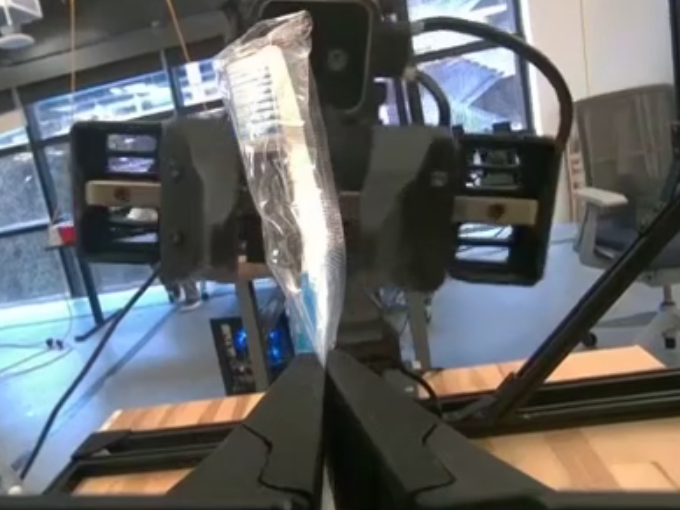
Identify whichever of the point at <77, 290> and the point at <332, 18> lies farther from the camera. Answer: point at <77, 290>
I'm checking: the point at <500, 141> further than 9.7 cm from the camera? (Y/N) Answer: Y
Which of the two, the point at <670, 309> or the point at <375, 183>, is further from the camera? Answer: point at <670, 309>
What's the camera's distance to the point at <113, 169>, in cm? Leave out the unit. Answer: 21.8
Estimate depth: the point at <14, 465>. I need it in cm. Leave out the unit. Answer: 247.3
